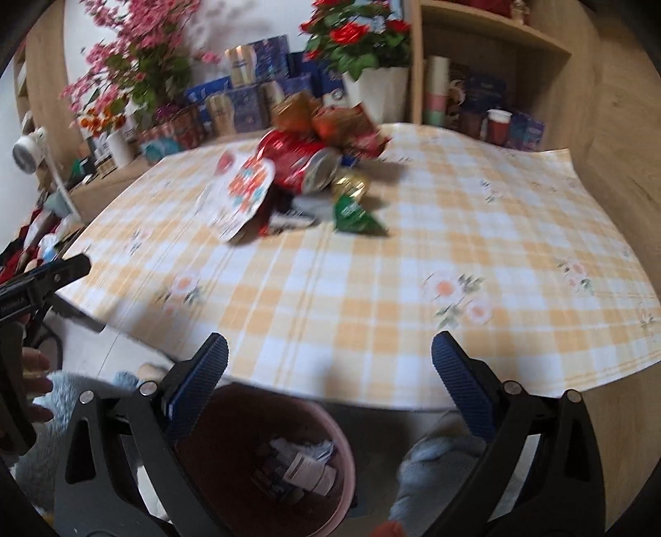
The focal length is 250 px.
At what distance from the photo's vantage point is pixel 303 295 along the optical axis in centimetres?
22.7

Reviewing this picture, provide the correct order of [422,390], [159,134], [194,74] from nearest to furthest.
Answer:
1. [422,390]
2. [159,134]
3. [194,74]

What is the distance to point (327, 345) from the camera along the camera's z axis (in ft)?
0.625

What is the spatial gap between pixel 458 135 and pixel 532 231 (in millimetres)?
372

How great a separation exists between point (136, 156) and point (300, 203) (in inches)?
50.30

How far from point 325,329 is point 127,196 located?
2.057 feet

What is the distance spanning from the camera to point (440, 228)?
10.92 inches

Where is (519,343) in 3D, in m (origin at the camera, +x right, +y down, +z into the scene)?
(0.162, 0.068, 0.166)

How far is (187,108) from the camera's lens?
66.6 cm

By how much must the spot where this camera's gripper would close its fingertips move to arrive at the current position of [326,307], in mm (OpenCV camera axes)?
(-5, 0, 87)

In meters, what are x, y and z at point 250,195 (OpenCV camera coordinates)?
(-0.094, -0.081, 0.279)

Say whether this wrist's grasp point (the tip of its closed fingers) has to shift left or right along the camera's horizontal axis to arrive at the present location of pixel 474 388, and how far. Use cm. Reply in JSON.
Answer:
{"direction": "right", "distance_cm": 4.7}

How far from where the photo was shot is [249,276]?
0.248 metres

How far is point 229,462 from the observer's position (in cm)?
33.6

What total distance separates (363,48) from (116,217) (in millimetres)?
652

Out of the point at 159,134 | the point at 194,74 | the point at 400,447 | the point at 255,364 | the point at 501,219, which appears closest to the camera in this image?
the point at 255,364

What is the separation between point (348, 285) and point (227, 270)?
0.130 metres

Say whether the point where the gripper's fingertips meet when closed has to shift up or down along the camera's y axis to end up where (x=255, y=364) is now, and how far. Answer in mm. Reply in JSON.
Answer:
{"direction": "down", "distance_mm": 42}

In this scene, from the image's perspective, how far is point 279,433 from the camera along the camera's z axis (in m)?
0.410

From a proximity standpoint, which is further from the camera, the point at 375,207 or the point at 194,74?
the point at 194,74

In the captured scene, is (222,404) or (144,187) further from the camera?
(144,187)

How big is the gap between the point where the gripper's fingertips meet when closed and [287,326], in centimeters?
8.6

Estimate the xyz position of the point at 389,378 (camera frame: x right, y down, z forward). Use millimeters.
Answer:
(42, 82, 167)

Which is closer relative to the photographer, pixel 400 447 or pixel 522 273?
pixel 522 273

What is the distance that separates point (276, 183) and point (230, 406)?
0.334 m

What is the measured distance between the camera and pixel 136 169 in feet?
2.549

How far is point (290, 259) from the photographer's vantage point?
10.25 inches
